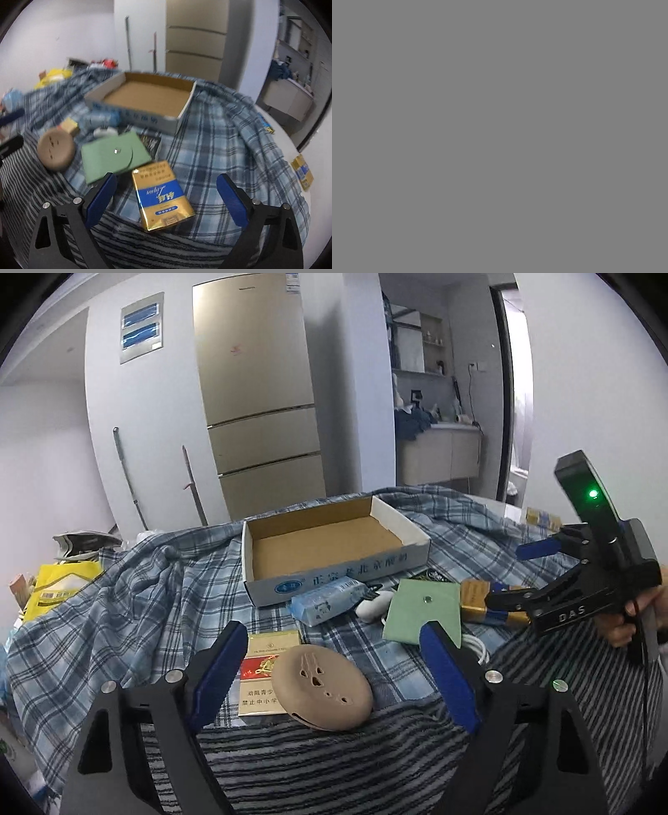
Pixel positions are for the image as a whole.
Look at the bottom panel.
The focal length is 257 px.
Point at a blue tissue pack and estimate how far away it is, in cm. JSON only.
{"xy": [329, 604], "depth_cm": 25.5}
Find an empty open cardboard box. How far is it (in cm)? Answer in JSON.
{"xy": [334, 544], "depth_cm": 41.1}
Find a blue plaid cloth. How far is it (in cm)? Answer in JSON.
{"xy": [124, 598], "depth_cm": 30.0}
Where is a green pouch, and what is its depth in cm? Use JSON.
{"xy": [422, 613], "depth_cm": 23.0}
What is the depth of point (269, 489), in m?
1.234
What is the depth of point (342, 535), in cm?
43.3
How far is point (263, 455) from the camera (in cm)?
113.9
